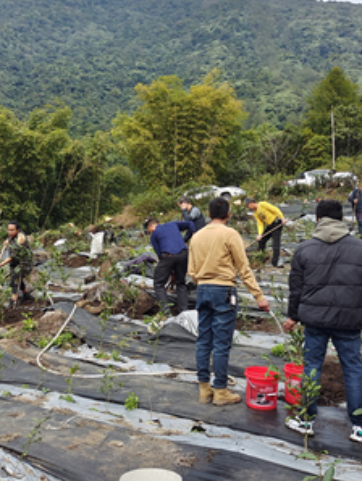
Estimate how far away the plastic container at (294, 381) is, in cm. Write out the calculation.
Edge pixels: (293, 362), (293, 405)
Actual size ≈ 28.4 cm
Apparent size = 405 - 362 = 43 px
Focal length ≈ 490 px
Distance from the camera = focal length × actual size / apparent size = 490 × 28.4 / 43 = 323.6 cm
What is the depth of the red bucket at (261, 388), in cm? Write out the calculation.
Edge pixels: (261, 366), (261, 410)
Actual size ≈ 29.6 cm
Apparent size = 410 - 366 = 44 px
Distance from the camera = focal length × actual size / apparent size = 490 × 29.6 / 44 = 329.6 cm
